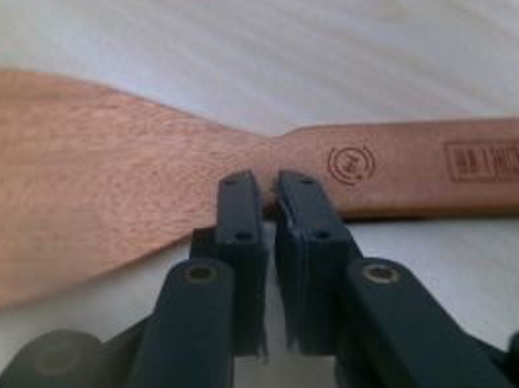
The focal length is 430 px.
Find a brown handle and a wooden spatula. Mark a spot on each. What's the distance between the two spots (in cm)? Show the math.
Brown handle: at (469, 166), depth: about 8.9 cm
Wooden spatula: at (34, 176), depth: about 9.9 cm
Difference across the image: about 9.6 cm
Depth difference = 9.9 - 8.9 = 1.0 cm
Straight-line distance = sqrt(difference across the image^2 + depth difference^2) = sqrt(9.6^2 + 1.0^2) = 9.7 cm
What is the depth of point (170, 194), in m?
0.10
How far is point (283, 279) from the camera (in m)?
0.08
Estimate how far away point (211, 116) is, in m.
0.13
